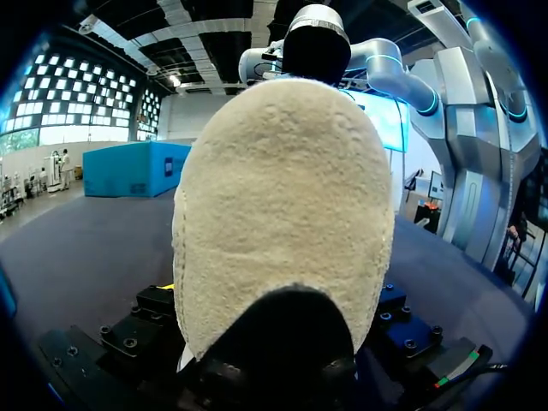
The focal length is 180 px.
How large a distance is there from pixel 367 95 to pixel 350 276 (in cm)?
236.6

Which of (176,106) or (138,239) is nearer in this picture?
(138,239)

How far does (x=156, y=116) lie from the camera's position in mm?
5104

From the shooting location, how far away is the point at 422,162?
215.4cm

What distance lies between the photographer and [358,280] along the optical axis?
0.043 metres

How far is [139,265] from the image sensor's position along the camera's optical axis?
14.0 cm

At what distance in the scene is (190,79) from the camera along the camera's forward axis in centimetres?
447.8

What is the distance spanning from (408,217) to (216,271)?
3.079 metres

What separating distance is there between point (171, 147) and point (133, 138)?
6208 mm

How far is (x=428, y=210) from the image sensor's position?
69.27 inches

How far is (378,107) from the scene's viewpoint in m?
1.612

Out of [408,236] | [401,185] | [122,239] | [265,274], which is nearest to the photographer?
[265,274]

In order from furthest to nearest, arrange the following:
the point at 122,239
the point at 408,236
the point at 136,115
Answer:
the point at 136,115 > the point at 408,236 > the point at 122,239

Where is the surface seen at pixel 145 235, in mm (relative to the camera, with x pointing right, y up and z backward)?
(-171, -34, -201)

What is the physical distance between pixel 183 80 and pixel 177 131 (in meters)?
1.917

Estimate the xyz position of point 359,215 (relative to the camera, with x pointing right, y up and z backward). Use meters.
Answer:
(0.023, -0.001, -0.044)

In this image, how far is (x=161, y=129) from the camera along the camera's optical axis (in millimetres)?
5367

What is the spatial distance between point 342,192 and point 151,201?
1.374 feet

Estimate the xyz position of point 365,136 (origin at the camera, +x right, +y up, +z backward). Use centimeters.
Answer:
(2.7, 2.1, -4.4)

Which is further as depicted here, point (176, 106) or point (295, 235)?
point (176, 106)

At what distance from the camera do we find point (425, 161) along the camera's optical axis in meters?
2.110

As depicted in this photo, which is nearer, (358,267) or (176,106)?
(358,267)

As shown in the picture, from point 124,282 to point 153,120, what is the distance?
7.321m
